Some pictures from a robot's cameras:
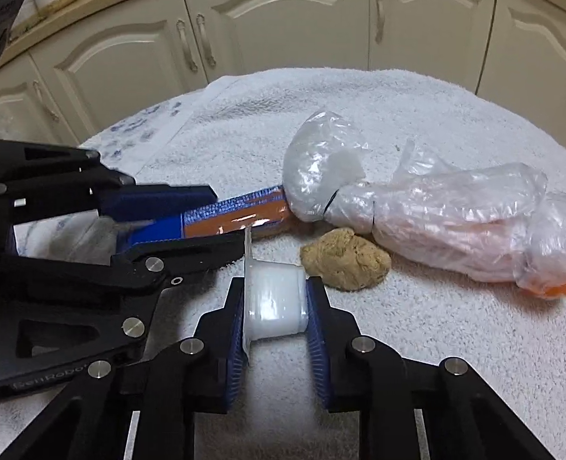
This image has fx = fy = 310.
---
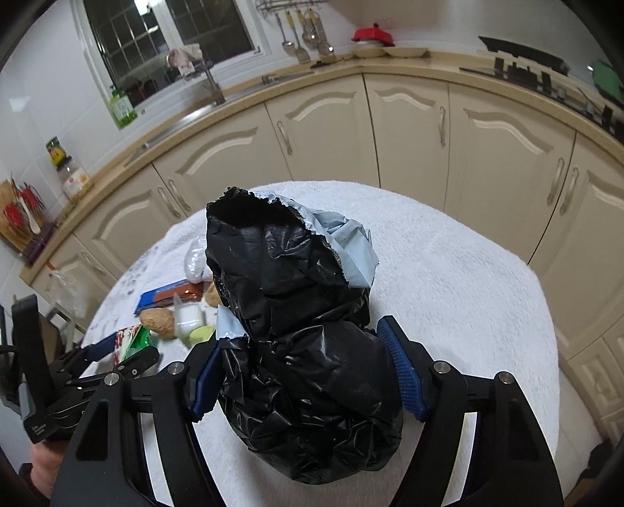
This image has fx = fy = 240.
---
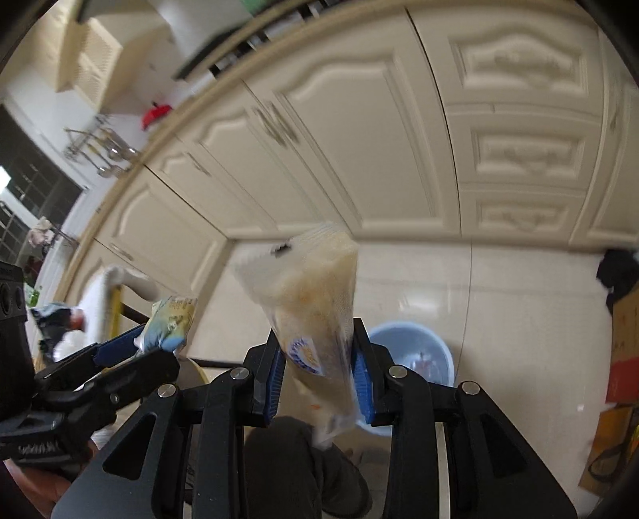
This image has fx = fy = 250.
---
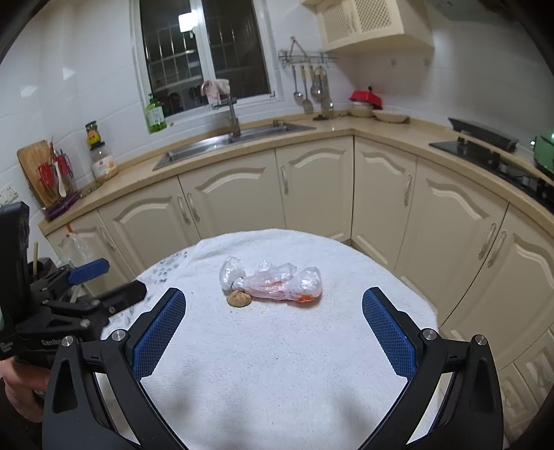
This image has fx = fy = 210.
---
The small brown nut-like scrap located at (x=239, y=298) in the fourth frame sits 29.1 cm from the camera.
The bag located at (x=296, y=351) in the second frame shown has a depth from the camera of 7.8 cm.
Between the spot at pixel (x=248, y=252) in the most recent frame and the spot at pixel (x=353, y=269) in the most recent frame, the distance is 18.6 cm.
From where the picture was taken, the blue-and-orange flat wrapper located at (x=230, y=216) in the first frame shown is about 13.5 cm away.
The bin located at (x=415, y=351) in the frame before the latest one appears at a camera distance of 59.5 cm.
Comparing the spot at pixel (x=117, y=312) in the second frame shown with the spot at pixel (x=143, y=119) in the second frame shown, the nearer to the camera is the spot at pixel (x=117, y=312) in the second frame shown.
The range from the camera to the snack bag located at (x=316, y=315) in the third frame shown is 8.6 cm.
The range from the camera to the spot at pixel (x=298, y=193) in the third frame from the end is 28.7 cm.
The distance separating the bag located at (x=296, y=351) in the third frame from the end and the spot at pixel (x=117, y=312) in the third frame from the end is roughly 31.1 cm.
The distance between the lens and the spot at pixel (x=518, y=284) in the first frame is 9.9 cm.
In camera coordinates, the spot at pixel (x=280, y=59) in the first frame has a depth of 64.1 cm.
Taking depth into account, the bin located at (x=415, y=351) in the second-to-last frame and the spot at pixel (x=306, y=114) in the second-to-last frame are 66.4 cm apart.
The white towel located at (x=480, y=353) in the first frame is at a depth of 9.7 cm.
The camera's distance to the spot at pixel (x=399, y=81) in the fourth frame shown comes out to 93.8 cm.
